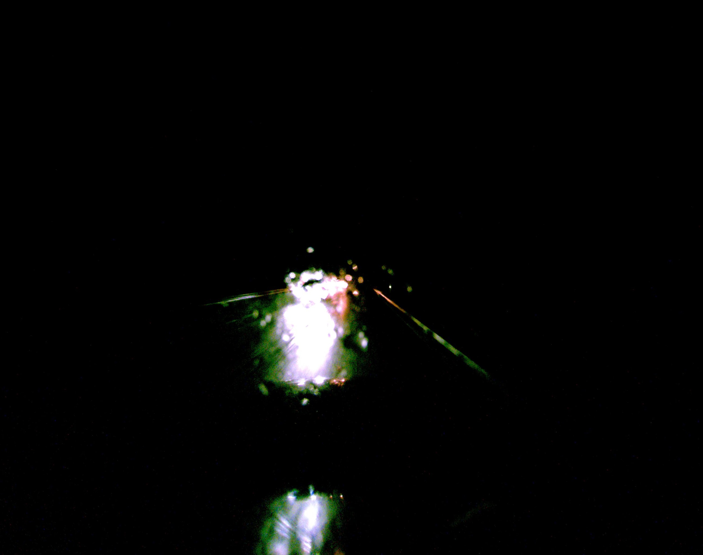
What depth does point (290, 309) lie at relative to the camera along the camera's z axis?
13017mm

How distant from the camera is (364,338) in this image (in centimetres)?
674

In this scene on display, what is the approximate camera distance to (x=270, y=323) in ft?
29.8

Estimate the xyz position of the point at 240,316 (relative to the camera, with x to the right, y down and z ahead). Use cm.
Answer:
(-477, 166, 1085)

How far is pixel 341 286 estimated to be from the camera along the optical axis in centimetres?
4431

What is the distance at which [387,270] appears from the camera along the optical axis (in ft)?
152

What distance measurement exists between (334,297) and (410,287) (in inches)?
308

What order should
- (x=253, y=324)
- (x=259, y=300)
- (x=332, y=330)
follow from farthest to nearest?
1. (x=259, y=300)
2. (x=253, y=324)
3. (x=332, y=330)

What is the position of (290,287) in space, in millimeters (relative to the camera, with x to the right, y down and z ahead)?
(-5983, 1009, 23989)

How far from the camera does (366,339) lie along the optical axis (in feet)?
21.8

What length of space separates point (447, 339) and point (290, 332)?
4206mm

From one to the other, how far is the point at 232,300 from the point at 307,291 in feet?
22.7

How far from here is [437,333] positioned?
21.7 ft

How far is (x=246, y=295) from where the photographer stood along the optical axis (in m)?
14.5

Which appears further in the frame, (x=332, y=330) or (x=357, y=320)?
(x=357, y=320)

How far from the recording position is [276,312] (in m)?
12.1

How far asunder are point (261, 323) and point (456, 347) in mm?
6529

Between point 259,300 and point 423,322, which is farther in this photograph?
point 259,300

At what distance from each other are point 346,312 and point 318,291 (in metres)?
7.91

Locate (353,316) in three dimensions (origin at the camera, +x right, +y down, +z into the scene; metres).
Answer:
(-0.13, 1.59, 10.39)

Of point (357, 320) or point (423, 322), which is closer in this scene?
point (423, 322)

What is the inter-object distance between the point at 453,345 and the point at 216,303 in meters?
9.71

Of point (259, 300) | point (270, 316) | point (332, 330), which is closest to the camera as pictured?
point (332, 330)
